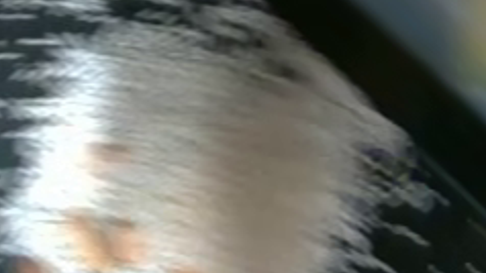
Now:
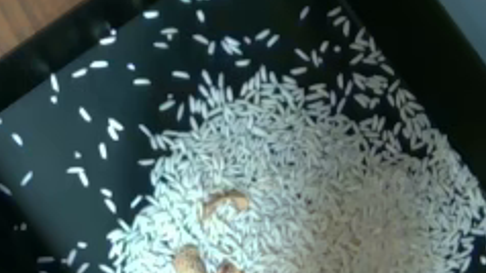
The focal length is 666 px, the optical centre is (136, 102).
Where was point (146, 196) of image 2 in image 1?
[17, 168]
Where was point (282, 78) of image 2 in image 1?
[142, 25]
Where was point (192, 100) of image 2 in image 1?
[47, 65]
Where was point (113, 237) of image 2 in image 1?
out of view
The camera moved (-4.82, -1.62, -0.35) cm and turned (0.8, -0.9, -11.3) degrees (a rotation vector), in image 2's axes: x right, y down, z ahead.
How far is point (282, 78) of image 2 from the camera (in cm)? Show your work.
Match in image 1: (142, 25)
Lens distortion: small
Without the rotation = (142, 25) rotated by (-0.8, 0.9, 11.3) degrees = (166, 38)
Shift in x = 166 - 282 = -116 px
Pixels from centre = 166 - 136 = 30 px
Depth = (focal length * move right - pixels from centre * move ahead) / shift = (666 * (-4.82) - 30 * (-0.35)) / (-116) = (-3210.12 - (-10.5)) / (-116) = -3199.62 / (-116) = 27.6 cm
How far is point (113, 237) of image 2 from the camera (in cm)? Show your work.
Match in image 1: out of view, so can't triangulate
Estimated depth ~ 25.9 cm
